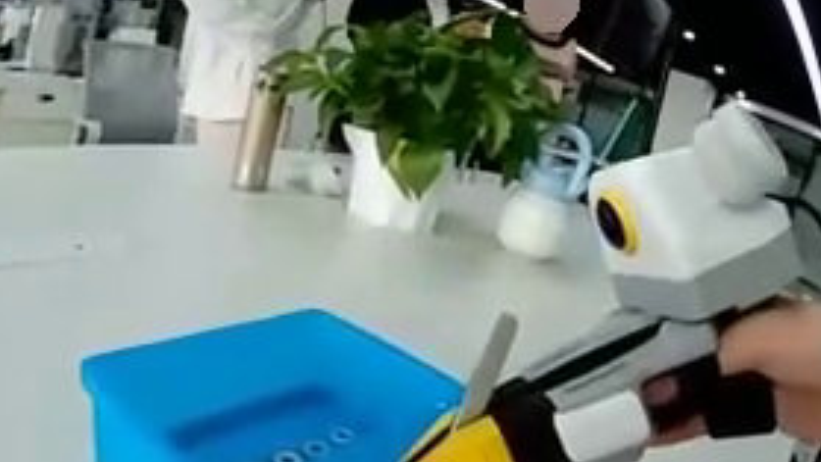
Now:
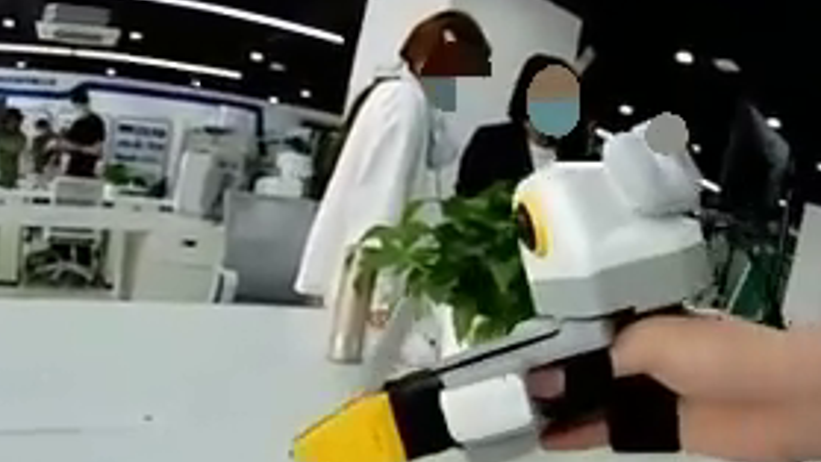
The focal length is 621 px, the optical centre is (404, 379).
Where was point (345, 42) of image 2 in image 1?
out of view
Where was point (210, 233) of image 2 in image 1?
[68, 86]
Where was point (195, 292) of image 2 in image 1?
[53, 150]
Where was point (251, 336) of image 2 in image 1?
[150, 171]
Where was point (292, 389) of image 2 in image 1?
[212, 215]
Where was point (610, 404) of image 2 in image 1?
moved
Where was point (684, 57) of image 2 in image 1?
out of view
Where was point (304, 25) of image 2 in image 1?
out of view
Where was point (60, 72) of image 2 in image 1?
out of view
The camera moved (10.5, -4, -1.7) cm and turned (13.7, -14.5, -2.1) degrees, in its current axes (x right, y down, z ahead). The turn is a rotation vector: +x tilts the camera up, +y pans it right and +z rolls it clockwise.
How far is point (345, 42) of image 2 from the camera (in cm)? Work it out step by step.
Same point in image 1: out of view, so can't triangulate
Estimated depth ≈ 479.3 cm
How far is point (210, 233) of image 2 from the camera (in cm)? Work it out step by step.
Same point in image 1: (68, 86)
Lens distortion: too large to triangulate
Estimated depth ≈ 265.6 cm
